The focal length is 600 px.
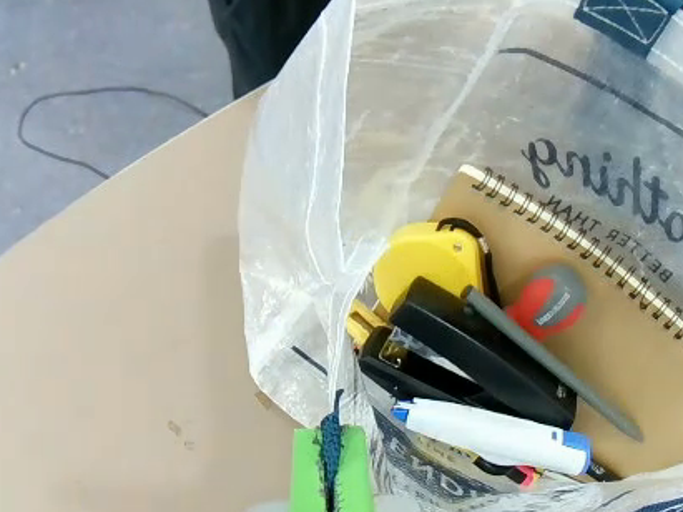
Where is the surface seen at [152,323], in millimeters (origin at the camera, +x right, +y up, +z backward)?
(-123, -42, -377)

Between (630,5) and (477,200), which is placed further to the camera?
(477,200)

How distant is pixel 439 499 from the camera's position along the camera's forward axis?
318mm

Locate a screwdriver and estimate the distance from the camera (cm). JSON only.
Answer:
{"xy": [552, 300], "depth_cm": 30.1}

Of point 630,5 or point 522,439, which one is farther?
point 522,439

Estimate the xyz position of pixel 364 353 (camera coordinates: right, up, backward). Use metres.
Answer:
(0.013, -0.053, -0.328)

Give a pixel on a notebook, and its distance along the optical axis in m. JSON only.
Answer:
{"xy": [660, 341], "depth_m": 0.285}

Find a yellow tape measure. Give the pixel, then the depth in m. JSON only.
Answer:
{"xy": [431, 258], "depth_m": 0.310}

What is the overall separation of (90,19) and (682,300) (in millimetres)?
1765

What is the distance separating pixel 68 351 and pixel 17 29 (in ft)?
5.408

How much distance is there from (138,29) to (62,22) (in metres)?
0.257

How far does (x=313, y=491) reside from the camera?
0.397 ft

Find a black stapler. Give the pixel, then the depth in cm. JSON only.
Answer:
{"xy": [469, 358], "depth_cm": 30.4}

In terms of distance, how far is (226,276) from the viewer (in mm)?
394

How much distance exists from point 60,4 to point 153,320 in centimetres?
167.2

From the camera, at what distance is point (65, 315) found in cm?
37.2

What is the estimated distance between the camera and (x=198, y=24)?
1623 millimetres

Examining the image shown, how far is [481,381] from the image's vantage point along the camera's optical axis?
1.012 ft

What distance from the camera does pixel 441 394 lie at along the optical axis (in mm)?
317

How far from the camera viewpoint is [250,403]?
0.367 meters

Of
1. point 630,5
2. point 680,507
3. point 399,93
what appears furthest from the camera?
point 399,93

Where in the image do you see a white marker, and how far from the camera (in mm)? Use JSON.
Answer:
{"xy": [486, 436], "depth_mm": 288}
